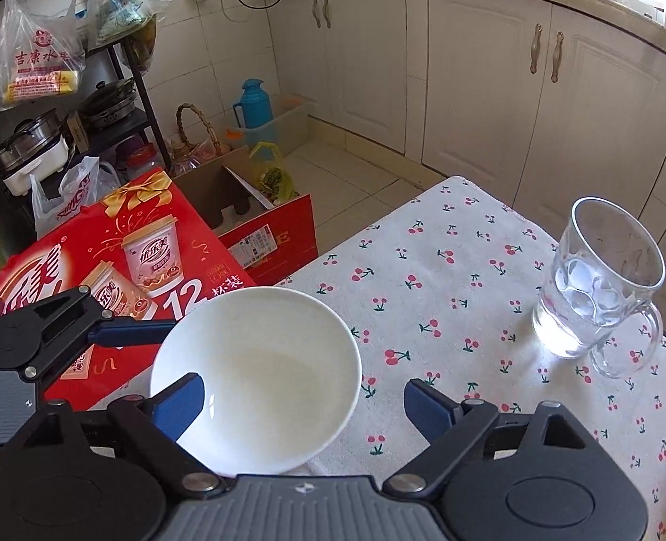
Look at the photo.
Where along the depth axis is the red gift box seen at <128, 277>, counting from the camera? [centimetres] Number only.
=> 32.8
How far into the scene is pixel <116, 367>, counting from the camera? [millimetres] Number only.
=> 256
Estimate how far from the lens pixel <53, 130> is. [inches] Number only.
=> 29.9
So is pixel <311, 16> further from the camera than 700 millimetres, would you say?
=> yes
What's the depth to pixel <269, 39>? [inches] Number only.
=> 54.0
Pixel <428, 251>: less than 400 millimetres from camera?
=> yes
